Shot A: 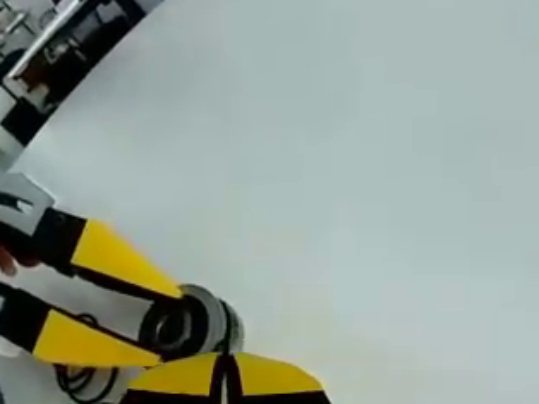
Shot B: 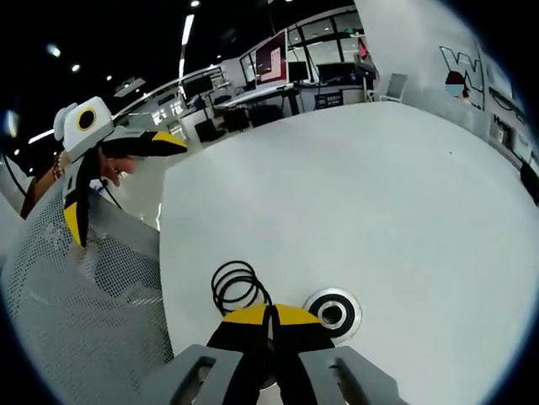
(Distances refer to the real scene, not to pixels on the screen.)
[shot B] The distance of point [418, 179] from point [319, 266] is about 215 mm.
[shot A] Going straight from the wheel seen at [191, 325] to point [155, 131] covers 194 mm.
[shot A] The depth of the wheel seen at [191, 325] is 132 mm.
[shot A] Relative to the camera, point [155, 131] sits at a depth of 282 mm.
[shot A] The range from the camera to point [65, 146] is 376 mm.
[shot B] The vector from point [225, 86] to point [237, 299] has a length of 4163 mm.
